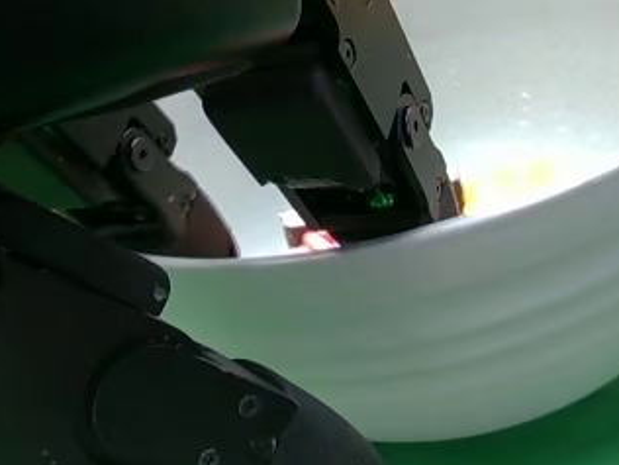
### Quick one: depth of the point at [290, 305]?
16.0 cm.

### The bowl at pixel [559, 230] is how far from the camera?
13.8 cm.

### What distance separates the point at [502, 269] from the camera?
14.0 cm.

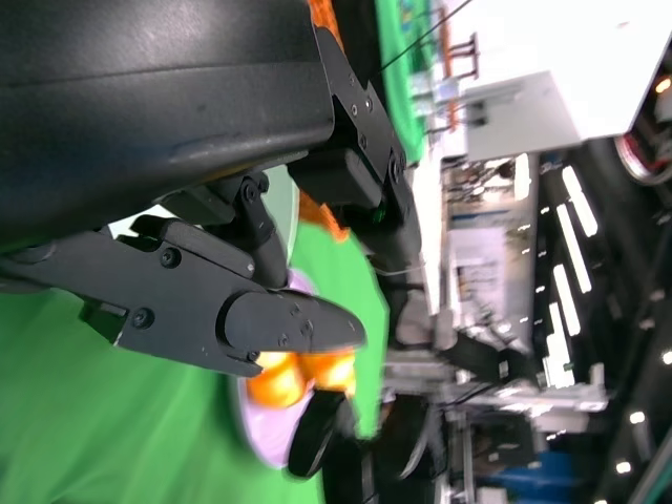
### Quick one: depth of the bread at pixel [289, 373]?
38.1 cm.

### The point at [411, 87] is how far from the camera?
101.1 cm.

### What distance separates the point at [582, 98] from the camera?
200.6 cm.

